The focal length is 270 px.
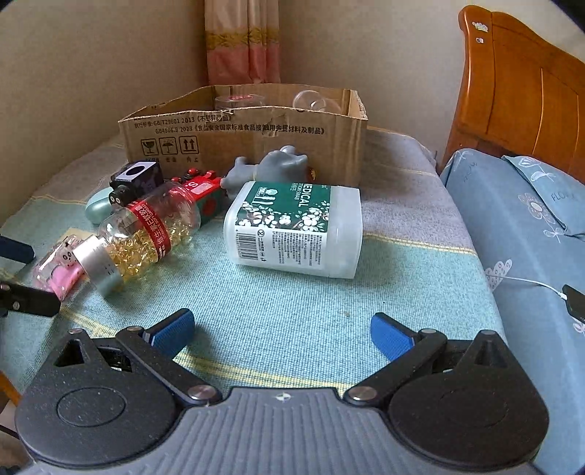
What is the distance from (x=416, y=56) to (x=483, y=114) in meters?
0.339

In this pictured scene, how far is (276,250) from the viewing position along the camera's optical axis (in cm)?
15.9

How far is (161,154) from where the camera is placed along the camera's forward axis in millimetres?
246

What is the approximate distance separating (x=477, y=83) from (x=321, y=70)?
1.955 ft

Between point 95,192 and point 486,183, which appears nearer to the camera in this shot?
point 95,192

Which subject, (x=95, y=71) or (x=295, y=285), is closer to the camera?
(x=295, y=285)

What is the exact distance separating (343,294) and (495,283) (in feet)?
1.718

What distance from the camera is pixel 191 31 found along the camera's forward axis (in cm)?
58.7

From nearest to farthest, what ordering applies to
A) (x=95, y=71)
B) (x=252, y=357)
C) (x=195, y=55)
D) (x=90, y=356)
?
1. (x=90, y=356)
2. (x=252, y=357)
3. (x=95, y=71)
4. (x=195, y=55)

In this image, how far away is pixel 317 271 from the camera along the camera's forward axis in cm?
16.3

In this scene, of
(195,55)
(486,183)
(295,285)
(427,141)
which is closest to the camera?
(295,285)

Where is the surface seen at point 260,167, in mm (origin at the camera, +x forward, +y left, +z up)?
(207, 18, 66)

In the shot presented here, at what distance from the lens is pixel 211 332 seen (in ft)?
0.475

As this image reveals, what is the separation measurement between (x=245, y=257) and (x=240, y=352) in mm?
59

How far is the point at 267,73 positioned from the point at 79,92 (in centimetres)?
59.7

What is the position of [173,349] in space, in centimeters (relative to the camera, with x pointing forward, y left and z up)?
(10.4, 4.7, -4.2)

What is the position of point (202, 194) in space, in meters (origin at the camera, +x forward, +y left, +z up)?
(0.202, 0.063, 0.043)

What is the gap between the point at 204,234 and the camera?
0.208 m

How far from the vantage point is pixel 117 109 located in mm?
459

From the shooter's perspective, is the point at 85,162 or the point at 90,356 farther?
the point at 85,162

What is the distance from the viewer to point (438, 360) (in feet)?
0.258

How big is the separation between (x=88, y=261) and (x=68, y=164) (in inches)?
16.16

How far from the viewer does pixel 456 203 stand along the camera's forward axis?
2.407 ft
